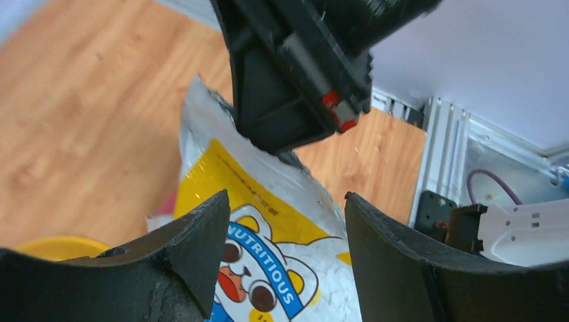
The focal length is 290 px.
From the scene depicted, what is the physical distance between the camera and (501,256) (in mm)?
324

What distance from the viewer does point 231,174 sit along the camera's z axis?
0.683ft

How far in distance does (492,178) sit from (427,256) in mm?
618

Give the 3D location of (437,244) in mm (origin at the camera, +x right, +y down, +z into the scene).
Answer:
(44, 24, 87)

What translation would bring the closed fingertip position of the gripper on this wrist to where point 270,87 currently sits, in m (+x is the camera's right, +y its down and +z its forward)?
(-0.009, -0.058, 0.006)

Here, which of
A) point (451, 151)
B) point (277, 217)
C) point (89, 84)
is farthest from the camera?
point (451, 151)

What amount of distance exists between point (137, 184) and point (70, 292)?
0.416 meters

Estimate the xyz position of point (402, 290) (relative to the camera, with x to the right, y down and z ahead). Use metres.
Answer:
(0.030, 0.034, 0.077)

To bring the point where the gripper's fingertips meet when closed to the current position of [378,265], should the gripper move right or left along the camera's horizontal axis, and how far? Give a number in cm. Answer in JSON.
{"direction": "right", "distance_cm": 3.1}

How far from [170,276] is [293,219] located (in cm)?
14.1

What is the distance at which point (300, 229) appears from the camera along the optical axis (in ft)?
0.701

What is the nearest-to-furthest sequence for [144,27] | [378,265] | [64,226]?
1. [378,265]
2. [64,226]
3. [144,27]

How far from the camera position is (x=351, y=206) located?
0.451 ft

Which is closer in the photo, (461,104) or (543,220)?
(543,220)

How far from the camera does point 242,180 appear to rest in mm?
208

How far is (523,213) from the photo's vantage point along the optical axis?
0.313 m

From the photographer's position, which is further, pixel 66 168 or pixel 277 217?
pixel 66 168

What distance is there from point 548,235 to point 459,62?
0.354 m

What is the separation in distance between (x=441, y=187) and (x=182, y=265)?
0.551 m

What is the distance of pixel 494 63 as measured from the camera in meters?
0.499

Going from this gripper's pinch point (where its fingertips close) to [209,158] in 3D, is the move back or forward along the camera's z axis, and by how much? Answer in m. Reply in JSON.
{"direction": "forward", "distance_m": 0.056}

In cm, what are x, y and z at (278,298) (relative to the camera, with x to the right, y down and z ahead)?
(-0.9, 10.7, 23.1)

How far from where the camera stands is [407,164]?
537 mm

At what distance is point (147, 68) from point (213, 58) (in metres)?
0.109

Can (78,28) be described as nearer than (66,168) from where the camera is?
No

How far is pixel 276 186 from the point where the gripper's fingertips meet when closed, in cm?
5.2

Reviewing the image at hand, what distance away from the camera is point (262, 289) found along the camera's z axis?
236mm
